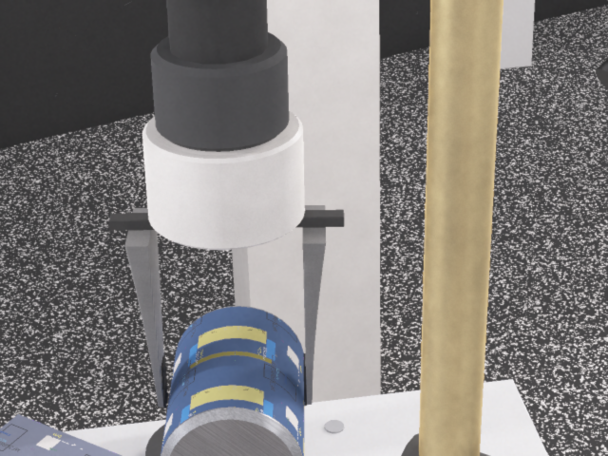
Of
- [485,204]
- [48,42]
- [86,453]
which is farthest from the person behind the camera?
[48,42]

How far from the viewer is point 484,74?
876mm

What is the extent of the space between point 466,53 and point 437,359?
212mm

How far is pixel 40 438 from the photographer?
1267 mm

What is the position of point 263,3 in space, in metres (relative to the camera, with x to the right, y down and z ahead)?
(-0.019, -0.105, 0.714)

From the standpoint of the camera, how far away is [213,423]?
2.506 feet

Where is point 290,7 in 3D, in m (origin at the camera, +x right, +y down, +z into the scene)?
(-0.020, -0.320, 2.210)

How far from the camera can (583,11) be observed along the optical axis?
4.208 meters

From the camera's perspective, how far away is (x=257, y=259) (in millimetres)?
2416

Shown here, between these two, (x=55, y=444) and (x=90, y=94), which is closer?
(x=55, y=444)

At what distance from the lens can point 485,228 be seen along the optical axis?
93.1cm

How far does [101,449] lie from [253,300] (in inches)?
47.52

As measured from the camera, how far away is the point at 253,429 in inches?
30.15

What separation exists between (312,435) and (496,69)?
574mm

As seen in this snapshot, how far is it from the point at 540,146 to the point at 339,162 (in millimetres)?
1275

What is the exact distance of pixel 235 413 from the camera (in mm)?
764

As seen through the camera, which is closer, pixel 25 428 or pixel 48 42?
pixel 25 428
